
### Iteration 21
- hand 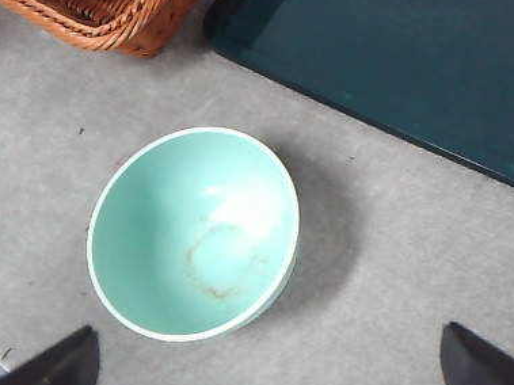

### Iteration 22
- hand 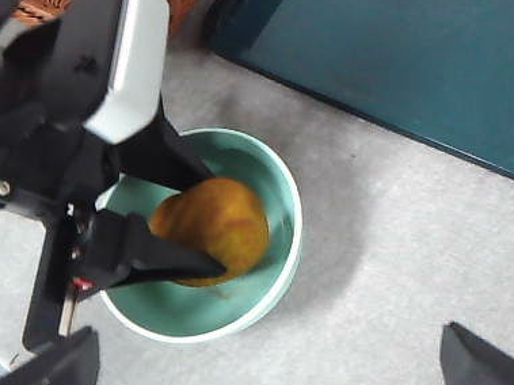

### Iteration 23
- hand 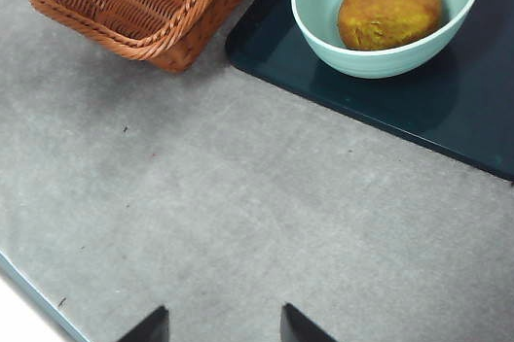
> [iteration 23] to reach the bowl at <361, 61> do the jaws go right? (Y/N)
Y
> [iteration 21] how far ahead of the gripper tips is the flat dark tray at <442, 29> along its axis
Around 29.9 centimetres forward.
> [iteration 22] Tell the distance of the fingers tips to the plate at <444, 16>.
32.5 centimetres away.
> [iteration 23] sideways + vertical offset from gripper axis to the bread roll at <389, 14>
That's 11.3 centimetres right and 9.0 centimetres up.
